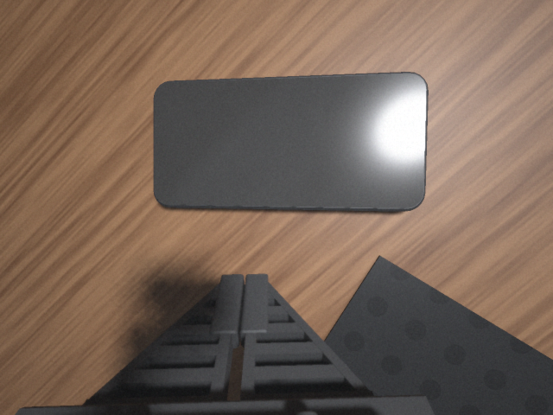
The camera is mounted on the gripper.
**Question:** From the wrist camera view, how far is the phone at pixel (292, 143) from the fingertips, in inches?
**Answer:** 3.3 inches in a straight line.

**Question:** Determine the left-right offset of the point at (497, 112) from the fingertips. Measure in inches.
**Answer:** Looks like 5.5 inches to the right.

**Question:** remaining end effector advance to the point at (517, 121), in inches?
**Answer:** It's 2.7 inches.

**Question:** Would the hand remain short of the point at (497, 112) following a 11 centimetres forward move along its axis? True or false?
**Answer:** False

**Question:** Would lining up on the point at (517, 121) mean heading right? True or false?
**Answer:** True

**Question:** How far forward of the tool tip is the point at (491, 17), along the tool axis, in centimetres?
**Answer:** 10.0 centimetres forward.

